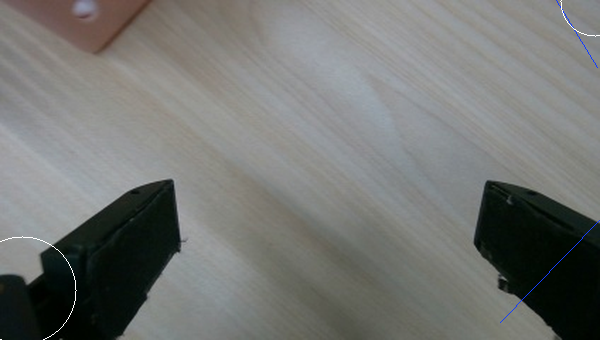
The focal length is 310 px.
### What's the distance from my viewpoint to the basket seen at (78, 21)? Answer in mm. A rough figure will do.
116 millimeters.

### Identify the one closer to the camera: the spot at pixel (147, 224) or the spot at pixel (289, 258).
The spot at pixel (147, 224).

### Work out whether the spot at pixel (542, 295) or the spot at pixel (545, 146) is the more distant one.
The spot at pixel (545, 146).

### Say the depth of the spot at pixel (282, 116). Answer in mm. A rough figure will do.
139 millimeters.

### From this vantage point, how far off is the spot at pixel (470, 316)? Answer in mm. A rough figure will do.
134 millimeters.

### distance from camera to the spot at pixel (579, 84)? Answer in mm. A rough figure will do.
143 millimeters.

